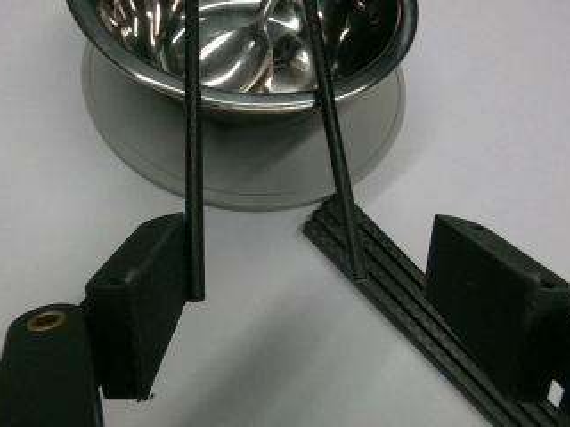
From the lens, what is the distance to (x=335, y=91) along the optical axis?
13.2 cm

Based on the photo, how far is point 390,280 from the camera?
6.15 inches

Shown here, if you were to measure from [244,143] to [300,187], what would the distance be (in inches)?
1.26

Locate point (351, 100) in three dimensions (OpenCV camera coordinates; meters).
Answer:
(0.033, -0.056, 0.192)

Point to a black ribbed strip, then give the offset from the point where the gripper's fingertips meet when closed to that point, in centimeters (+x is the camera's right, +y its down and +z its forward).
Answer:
[405,276], offset (4.2, 1.8, 4.4)

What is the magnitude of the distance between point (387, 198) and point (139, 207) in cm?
10.8

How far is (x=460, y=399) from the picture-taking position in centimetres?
14.5

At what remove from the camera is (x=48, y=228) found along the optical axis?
0.15m

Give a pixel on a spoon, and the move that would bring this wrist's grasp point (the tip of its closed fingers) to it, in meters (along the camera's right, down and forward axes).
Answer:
(239,54), offset (-0.027, -0.079, 0.059)

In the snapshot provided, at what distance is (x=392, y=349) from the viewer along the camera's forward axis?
0.489 ft

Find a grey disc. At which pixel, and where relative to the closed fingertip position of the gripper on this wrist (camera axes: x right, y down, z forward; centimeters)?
(253,169), offset (-2.0, -2.6, 5.3)

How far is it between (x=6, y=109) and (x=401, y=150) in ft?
0.60

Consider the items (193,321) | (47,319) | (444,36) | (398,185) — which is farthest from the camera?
(444,36)

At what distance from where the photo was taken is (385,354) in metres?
0.15

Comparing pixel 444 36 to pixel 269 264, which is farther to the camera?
pixel 444 36

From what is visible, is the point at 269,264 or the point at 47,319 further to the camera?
the point at 269,264

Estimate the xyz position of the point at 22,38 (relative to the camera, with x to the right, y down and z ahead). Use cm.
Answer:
(-12.9, -8.6, 18.4)

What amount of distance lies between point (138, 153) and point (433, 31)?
7.34 inches

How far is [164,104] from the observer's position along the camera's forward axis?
173 mm

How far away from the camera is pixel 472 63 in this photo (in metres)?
0.23
